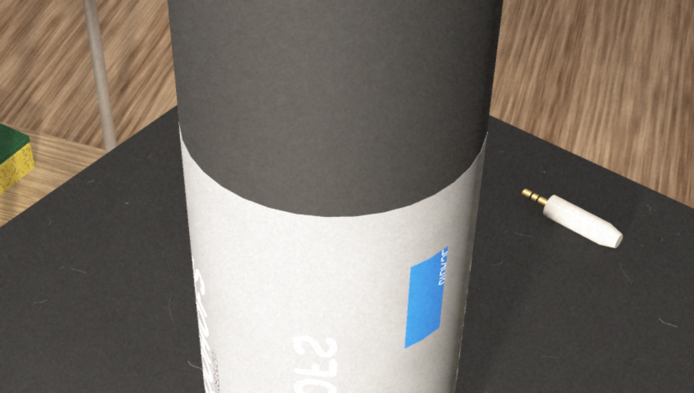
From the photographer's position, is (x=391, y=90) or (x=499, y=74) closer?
(x=391, y=90)

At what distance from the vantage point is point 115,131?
107.4 centimetres

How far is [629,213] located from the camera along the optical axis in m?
0.544

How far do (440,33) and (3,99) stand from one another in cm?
89.1

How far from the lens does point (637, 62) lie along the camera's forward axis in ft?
3.827

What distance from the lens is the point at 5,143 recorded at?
3.258 ft

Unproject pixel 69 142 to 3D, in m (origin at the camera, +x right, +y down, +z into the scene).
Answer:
(-0.242, -0.047, 1.050)

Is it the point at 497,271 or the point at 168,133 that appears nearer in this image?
the point at 497,271

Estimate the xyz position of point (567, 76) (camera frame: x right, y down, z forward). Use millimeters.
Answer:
(211, -115, 1147)

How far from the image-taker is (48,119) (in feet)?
3.556

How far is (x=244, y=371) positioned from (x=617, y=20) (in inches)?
36.85

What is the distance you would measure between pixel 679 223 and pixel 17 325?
11.44 inches

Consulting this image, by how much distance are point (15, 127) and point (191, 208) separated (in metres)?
0.763

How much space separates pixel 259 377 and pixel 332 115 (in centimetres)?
10.7

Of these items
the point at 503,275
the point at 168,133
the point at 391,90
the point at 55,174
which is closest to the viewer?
the point at 391,90

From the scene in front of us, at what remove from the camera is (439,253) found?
0.337 m

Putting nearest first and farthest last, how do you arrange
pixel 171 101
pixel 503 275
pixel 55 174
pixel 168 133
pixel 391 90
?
pixel 391 90 → pixel 503 275 → pixel 168 133 → pixel 55 174 → pixel 171 101

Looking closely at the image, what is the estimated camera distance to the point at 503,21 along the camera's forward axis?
1.215 meters

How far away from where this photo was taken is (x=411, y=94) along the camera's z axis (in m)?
0.290

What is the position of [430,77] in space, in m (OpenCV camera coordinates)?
(0.020, -0.029, 0.289)

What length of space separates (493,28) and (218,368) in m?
0.146

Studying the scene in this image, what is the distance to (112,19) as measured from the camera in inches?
47.45

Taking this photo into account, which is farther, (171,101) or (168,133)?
(171,101)
